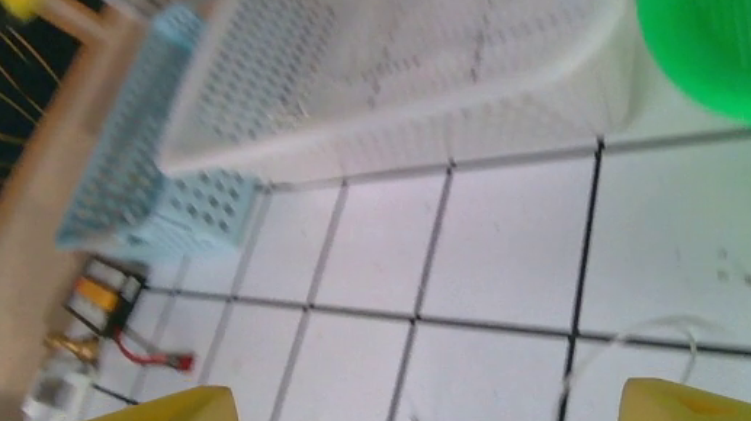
Input: Would you need to add to the blue basket at column 169, row 225's x-coordinate to reach the centre's x?
Output: yes
Input: If the gripper is at the image centre, which way, right or left, must it move in the image to get away from the blue basket at column 169, row 225?
Output: right
